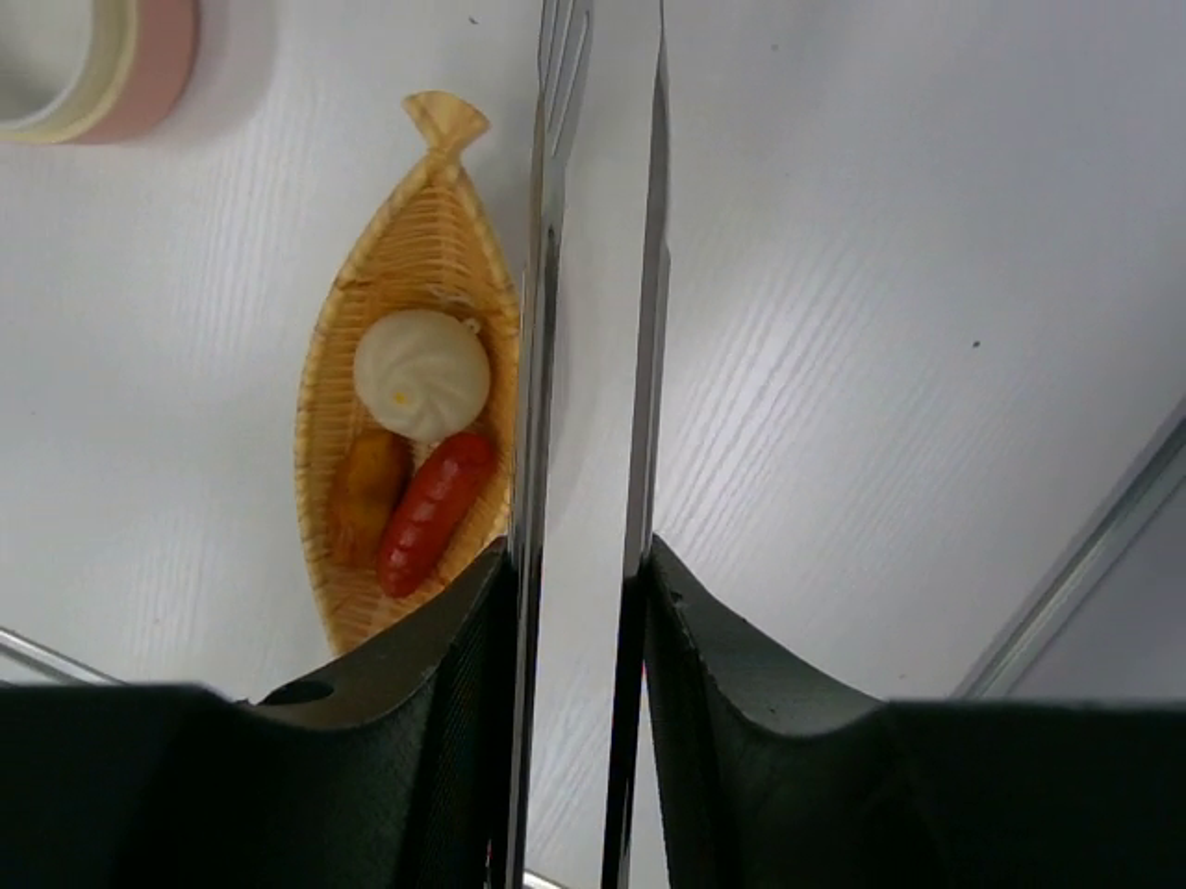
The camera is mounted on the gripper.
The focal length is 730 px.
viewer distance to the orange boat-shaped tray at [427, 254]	31.2 centimeters
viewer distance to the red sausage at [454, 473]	32.4 centimeters
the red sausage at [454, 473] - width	2.7 centimeters
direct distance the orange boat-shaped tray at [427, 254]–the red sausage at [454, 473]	9.6 centimeters
